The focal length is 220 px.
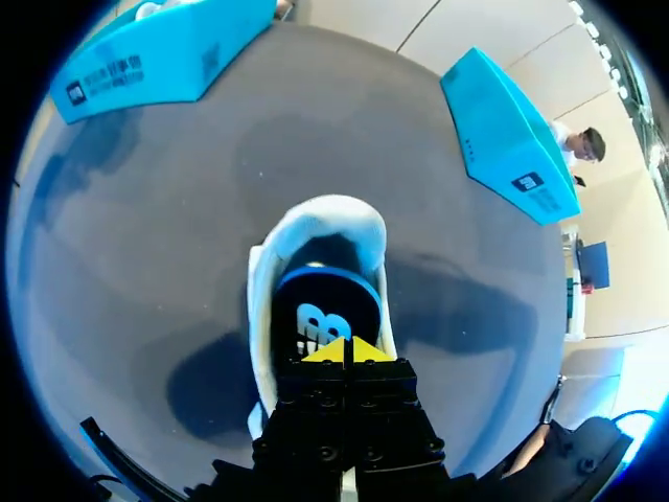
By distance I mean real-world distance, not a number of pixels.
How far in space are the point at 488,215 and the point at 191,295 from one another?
413 millimetres

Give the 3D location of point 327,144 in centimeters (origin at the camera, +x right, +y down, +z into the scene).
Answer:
(-2.4, -12.4, 22.1)

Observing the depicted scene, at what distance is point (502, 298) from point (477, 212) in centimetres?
14.7

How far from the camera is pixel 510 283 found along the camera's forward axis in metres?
0.312

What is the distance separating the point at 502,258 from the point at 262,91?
43.8 centimetres

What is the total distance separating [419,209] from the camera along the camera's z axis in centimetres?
25.1

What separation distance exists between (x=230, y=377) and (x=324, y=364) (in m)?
0.131

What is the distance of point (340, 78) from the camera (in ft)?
0.824

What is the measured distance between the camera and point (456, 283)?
10.04 inches

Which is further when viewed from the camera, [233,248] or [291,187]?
[291,187]

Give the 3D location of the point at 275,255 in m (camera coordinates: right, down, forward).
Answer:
(-0.032, -0.001, 0.092)

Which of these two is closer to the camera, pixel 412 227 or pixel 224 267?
pixel 224 267

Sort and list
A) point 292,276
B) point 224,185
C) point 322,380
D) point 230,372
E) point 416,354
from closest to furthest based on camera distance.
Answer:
point 322,380 → point 292,276 → point 230,372 → point 224,185 → point 416,354

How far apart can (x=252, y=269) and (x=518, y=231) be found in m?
0.475

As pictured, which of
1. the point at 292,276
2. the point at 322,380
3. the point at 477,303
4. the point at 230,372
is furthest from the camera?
the point at 477,303

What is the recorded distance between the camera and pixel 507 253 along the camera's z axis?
0.321 metres

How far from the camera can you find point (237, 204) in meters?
0.176

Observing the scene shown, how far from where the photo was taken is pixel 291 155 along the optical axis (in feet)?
0.666

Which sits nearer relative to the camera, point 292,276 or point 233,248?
point 292,276

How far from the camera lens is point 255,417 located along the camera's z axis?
0.133 metres

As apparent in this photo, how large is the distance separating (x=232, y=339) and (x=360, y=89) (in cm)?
35.4

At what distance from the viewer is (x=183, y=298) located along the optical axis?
145 mm

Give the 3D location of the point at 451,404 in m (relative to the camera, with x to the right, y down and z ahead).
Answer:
(0.138, 0.200, 0.227)
